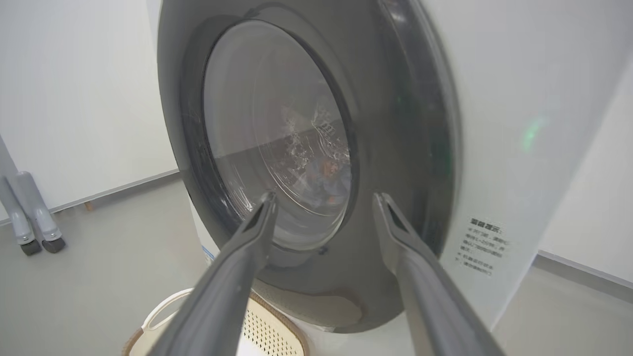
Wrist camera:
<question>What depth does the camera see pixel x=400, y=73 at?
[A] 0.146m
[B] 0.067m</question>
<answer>[A] 0.146m</answer>
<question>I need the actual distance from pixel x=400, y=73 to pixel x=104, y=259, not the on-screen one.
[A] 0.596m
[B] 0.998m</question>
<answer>[B] 0.998m</answer>
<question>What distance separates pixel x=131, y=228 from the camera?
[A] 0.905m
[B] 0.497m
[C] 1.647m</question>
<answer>[A] 0.905m</answer>
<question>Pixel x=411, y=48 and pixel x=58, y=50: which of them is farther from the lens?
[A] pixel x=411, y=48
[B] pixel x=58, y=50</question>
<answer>[B] pixel x=58, y=50</answer>
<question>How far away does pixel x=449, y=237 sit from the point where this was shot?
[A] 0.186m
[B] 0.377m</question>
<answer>[A] 0.186m</answer>
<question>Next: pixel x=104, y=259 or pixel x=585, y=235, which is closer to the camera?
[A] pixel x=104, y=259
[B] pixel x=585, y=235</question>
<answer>[B] pixel x=585, y=235</answer>
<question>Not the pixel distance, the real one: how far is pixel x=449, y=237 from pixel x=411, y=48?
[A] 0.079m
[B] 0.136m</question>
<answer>[B] 0.136m</answer>
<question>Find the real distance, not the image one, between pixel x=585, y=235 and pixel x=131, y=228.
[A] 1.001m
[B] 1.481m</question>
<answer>[B] 1.481m</answer>
